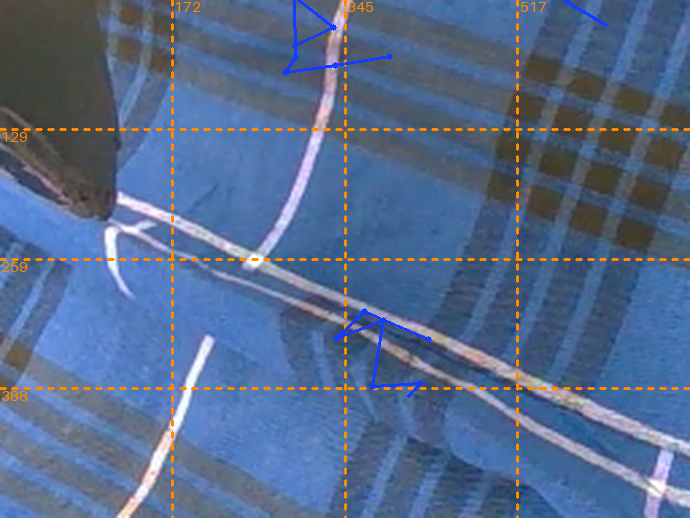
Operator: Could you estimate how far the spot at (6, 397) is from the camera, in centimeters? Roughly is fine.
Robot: 26 centimeters
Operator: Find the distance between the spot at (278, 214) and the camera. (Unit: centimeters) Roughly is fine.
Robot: 25 centimeters
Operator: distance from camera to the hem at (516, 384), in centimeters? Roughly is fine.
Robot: 22 centimeters
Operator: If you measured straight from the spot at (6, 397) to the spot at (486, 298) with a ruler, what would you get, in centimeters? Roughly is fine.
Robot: 12 centimeters
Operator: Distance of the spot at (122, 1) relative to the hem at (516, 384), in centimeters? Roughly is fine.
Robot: 14 centimeters
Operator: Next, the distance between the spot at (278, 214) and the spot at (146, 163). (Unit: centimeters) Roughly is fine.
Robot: 4 centimeters
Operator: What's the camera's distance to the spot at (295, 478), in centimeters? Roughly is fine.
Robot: 24 centimeters
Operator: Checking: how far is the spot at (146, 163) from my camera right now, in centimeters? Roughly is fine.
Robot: 26 centimeters
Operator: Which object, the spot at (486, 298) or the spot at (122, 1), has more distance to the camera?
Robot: the spot at (122, 1)
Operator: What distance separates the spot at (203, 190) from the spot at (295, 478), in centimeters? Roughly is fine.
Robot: 7 centimeters
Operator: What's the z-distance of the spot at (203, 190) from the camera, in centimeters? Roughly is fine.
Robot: 26 centimeters
